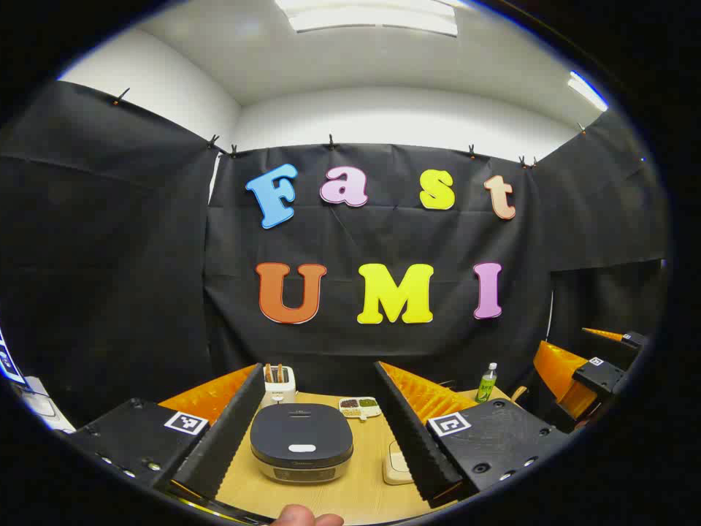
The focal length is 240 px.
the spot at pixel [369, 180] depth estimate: 104.6 centimeters.
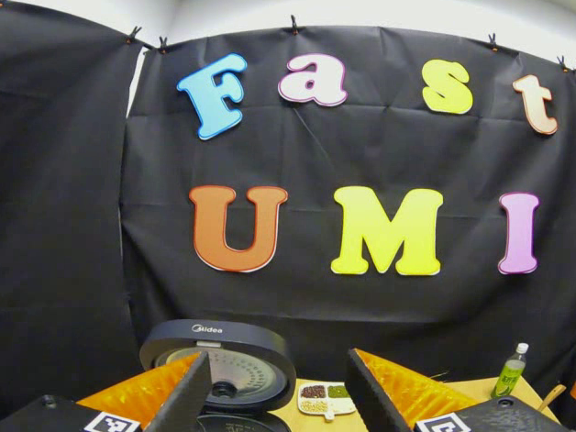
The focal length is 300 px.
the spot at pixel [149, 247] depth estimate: 91.2 centimeters.
